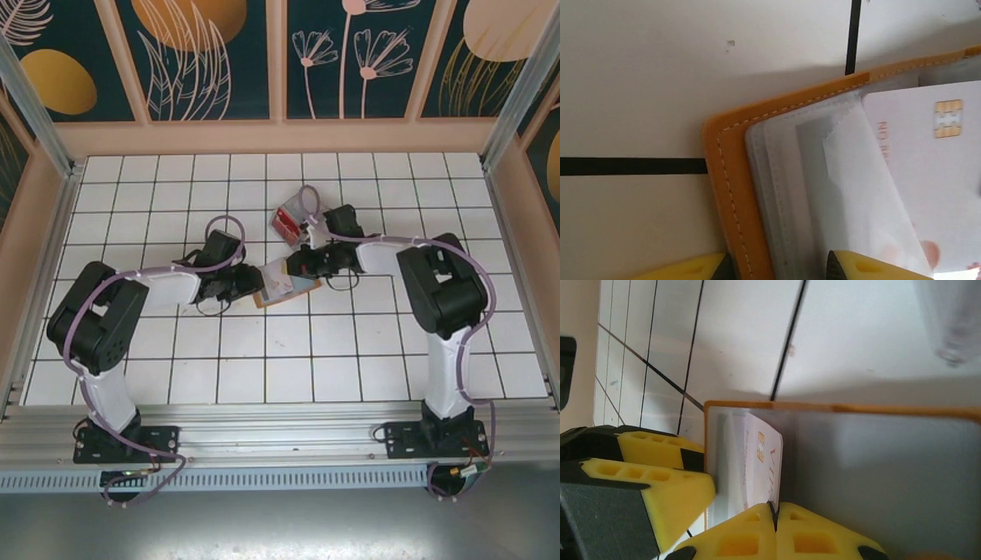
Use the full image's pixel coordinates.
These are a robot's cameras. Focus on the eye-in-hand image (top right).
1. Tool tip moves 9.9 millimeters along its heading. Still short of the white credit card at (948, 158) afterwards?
yes
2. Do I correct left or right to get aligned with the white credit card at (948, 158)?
right
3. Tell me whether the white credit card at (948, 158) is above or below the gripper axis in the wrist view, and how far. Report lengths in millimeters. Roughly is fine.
21 millimeters up
